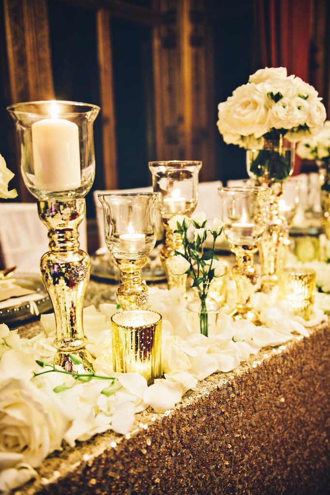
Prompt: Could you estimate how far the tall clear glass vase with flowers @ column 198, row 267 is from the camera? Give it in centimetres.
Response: 86.8 cm

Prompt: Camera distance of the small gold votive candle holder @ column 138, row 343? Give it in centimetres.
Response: 76.8 cm

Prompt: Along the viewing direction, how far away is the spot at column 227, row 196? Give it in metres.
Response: 0.961 m

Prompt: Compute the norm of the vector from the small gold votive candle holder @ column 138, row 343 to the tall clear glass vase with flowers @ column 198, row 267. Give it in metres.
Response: 0.150 m

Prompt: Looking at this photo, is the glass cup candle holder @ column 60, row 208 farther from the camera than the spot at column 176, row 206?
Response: no

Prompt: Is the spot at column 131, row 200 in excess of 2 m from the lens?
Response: no

